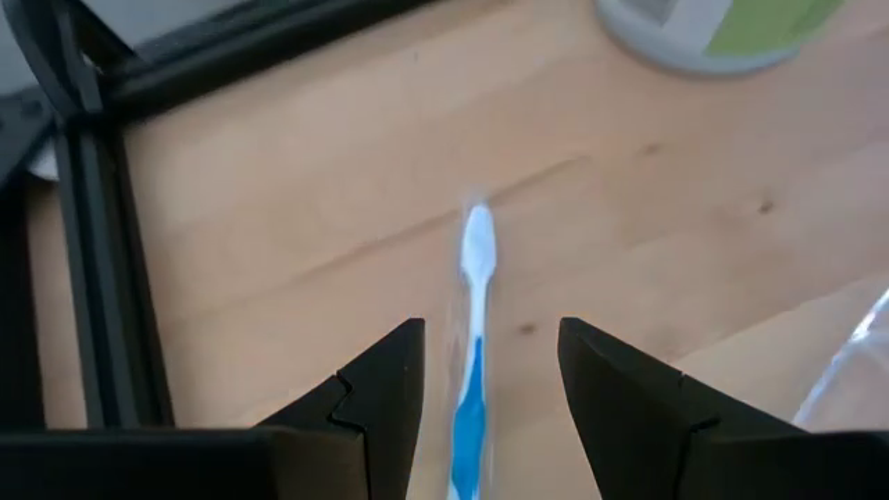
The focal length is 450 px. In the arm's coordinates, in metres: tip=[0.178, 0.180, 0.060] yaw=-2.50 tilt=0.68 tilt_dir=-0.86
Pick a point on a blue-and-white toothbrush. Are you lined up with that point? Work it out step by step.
Blue-and-white toothbrush: pixel (475, 278)
Going straight down, the gripper lands at: (485, 361)
Gap right in the picture ≈ -0.003 m
Gap up in the picture ≈ 0.034 m
Picture right, in the arm's axes = (cos(yaw), sin(yaw)) = (cos(-2.50), sin(-2.50)) = (-0.801, -0.598)
Picture up, in the arm's axes = (-sin(yaw), cos(yaw)) = (0.598, -0.801)
Move = gap right × picture right + gap up × picture up = -0.003 × (-0.801, -0.598) + 0.034 × (0.598, -0.801) = (0.023, -0.025) m
Goal = tip + move = (0.178, 0.180) + (0.023, -0.025) = (0.201, 0.155) m
Length of the move = √(0.023² + (-0.025)²) = 0.034 m
Lined up (within 0.02 m)? 0.034 ≥ 0.02, so no
